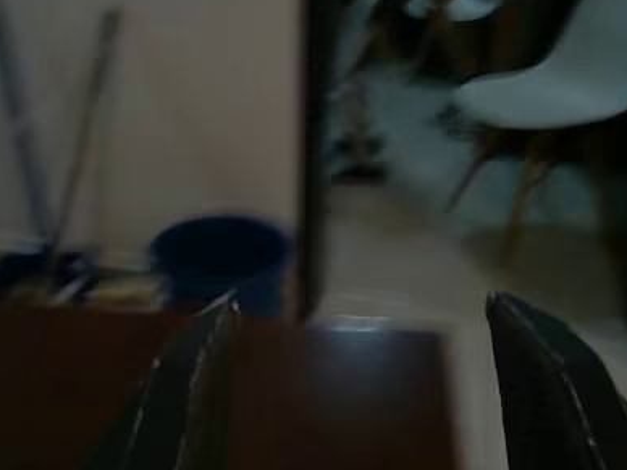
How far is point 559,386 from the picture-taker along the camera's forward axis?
0.272 ft

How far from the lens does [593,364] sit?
0.088 meters

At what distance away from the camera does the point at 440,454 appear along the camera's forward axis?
1.161 ft

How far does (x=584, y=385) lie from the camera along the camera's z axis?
0.082 meters

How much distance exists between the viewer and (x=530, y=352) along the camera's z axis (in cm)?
9.1

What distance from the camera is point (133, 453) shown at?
75 millimetres

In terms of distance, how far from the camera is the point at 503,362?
0.106 m

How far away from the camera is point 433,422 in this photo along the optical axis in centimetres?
37.5

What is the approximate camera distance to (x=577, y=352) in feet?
0.295
